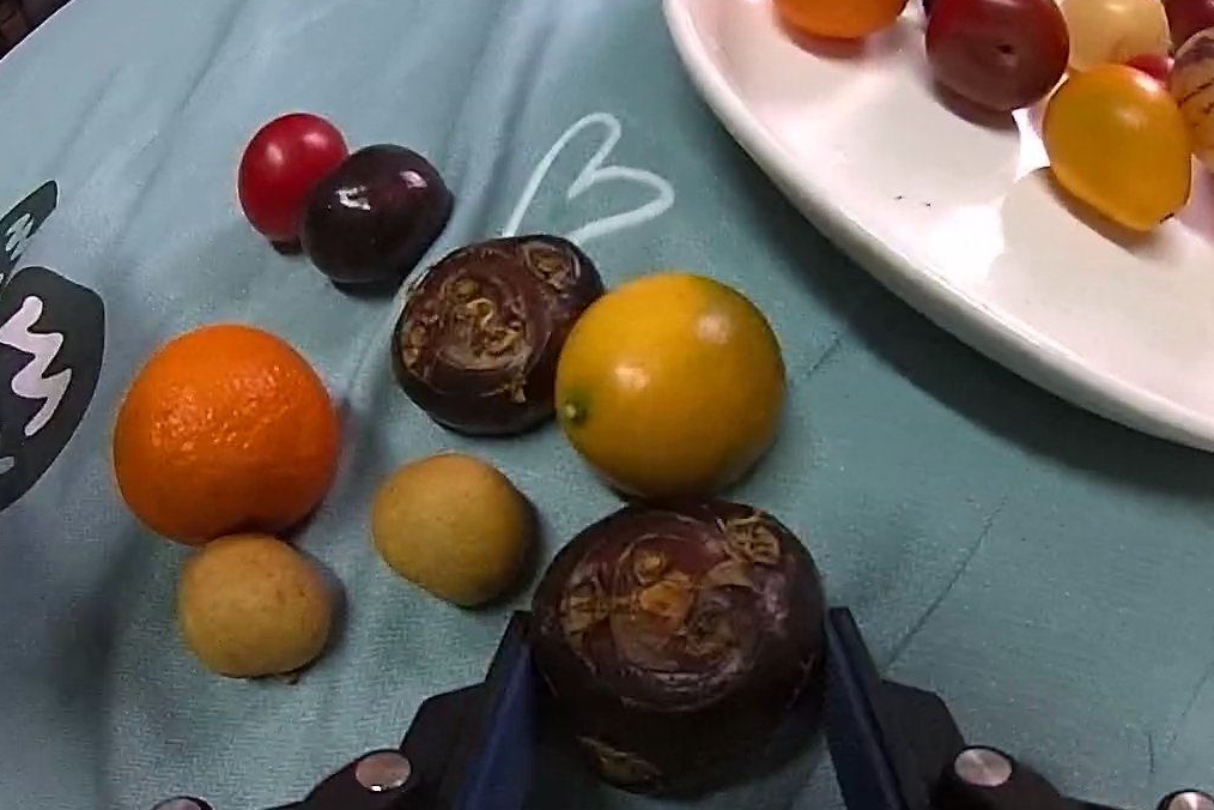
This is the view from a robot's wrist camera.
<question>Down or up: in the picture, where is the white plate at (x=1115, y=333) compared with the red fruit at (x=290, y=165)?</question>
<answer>down</answer>
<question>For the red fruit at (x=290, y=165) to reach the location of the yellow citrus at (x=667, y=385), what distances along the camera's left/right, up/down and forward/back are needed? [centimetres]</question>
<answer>right 9 centimeters, down 6 centimeters and back 4 centimeters</answer>
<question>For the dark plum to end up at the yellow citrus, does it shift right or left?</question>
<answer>right</answer>
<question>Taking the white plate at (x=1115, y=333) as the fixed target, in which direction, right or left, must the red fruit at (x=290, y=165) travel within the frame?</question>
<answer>right</answer>
